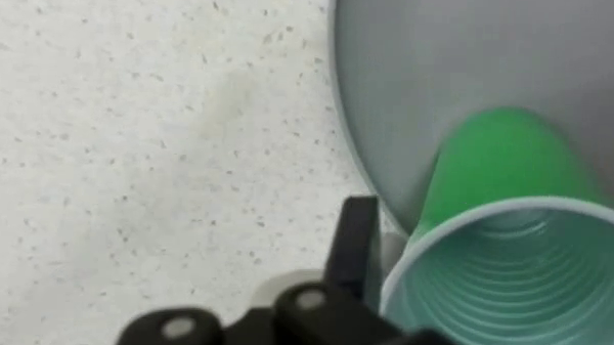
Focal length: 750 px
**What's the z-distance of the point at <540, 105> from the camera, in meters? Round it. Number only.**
0.29

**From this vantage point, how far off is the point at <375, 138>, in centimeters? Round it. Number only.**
30

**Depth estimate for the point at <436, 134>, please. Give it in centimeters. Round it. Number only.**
30

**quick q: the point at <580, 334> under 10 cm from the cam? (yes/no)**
No.

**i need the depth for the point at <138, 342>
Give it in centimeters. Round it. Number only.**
11

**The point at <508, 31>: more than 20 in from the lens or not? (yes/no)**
No.

